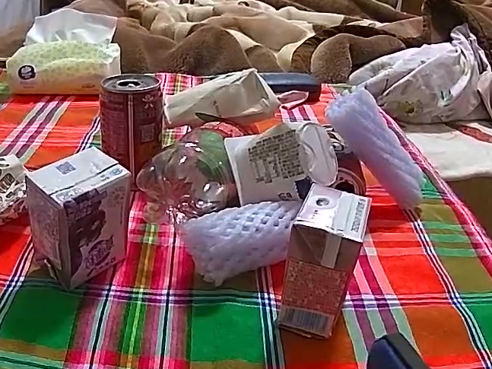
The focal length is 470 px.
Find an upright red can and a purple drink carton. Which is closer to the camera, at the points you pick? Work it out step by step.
Upright red can: pixel (130, 121), depth ≈ 35.1 cm
Purple drink carton: pixel (79, 229), depth ≈ 25.8 cm
Depths: 25.8 < 35.1
Answer: purple drink carton
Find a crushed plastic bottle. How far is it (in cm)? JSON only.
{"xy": [184, 182], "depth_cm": 31.4}
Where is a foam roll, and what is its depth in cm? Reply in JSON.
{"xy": [374, 144], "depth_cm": 33.2}
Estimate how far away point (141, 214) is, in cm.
34.8
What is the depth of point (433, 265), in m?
0.304
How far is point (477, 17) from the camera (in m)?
0.911
